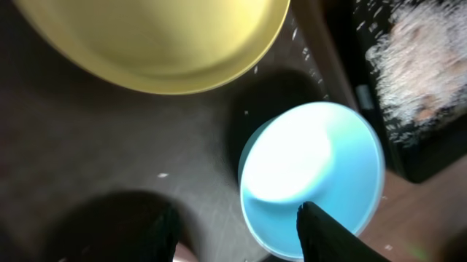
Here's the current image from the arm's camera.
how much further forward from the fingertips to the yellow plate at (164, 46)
It's 12 centimetres.
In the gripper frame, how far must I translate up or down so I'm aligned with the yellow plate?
Jog 5 centimetres up.
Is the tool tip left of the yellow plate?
no
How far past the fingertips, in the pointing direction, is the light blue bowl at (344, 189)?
Estimated 10 centimetres.
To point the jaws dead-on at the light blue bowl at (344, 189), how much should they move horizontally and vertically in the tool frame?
The alignment correction needed for the light blue bowl at (344, 189) in gripper coordinates is 10 centimetres to the right and 7 centimetres down.
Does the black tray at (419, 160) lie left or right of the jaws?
I'd say right.
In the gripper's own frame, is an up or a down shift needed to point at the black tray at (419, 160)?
For pointing at the black tray at (419, 160), the required vertical shift in the gripper's frame is down.
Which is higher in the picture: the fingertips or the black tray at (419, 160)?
In the picture, the black tray at (419, 160) appears higher than the fingertips.
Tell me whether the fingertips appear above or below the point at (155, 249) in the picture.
The fingertips appear above the point at (155, 249) in the picture.
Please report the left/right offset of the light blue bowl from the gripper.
Roughly 10 centimetres to the right for the light blue bowl.
